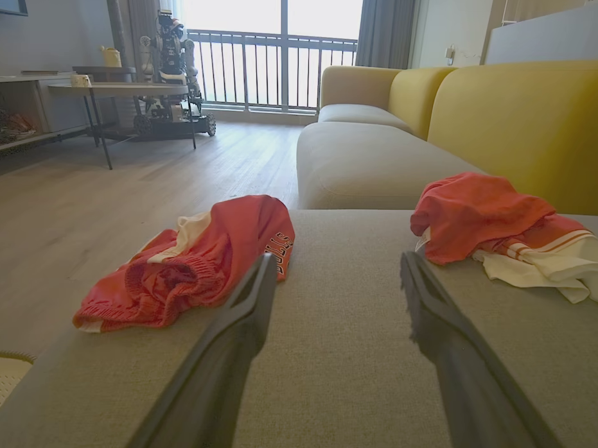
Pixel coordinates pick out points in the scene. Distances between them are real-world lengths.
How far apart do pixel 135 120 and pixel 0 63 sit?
2.974ft

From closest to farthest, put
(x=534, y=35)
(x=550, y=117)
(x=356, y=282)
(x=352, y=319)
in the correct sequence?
(x=352, y=319) < (x=356, y=282) < (x=550, y=117) < (x=534, y=35)

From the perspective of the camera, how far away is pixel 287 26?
378.2 centimetres

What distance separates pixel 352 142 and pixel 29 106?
2.17 m

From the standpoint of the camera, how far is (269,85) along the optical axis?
4.05 metres

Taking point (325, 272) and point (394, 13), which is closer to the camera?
point (325, 272)

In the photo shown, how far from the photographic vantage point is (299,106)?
4112mm

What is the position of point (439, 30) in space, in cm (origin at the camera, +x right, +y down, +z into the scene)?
(115.0, -159.6, 247.4)

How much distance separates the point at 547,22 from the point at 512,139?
2.520 ft

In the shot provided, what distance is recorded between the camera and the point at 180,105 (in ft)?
9.78

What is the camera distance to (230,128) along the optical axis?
11.695 ft

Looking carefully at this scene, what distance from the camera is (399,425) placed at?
210 mm

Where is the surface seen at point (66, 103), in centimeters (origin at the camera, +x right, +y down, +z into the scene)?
(-162.3, -84.9, 236.4)

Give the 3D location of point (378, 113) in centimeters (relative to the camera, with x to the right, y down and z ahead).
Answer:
(57.9, -80.6, 225.1)

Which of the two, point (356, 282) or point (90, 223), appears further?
point (90, 223)

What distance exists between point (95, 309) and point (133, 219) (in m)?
1.28

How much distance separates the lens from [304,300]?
320 mm

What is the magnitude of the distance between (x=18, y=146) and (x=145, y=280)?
300.0 centimetres

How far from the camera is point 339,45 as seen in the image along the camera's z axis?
375.1 centimetres

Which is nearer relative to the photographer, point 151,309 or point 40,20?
point 151,309

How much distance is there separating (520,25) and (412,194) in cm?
134.9

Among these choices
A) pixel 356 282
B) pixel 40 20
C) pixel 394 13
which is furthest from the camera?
pixel 394 13

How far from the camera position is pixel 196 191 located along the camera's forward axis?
1761 mm
